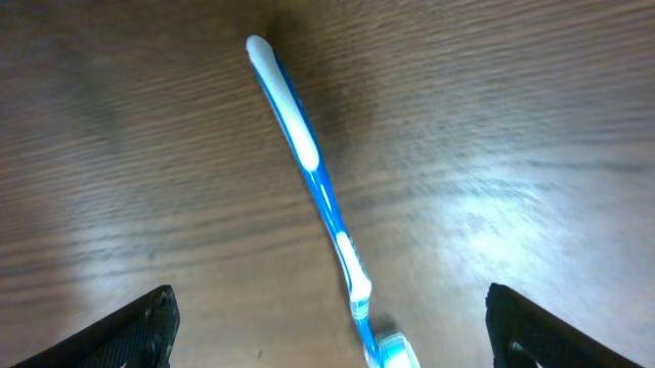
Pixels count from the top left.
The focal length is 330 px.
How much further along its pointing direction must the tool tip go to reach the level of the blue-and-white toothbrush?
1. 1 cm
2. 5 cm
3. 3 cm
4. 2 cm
2
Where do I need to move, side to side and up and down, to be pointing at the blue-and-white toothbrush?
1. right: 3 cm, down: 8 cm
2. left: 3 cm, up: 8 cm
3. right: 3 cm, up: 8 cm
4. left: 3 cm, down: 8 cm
1
